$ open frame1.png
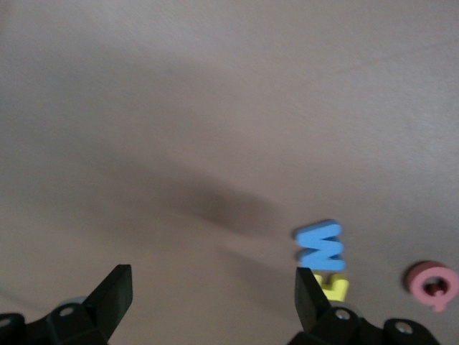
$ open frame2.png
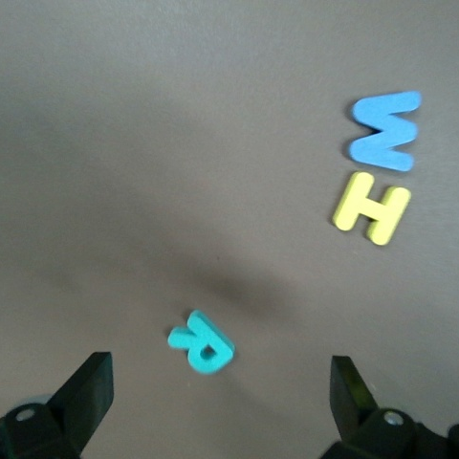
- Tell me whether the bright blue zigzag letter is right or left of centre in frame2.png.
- right
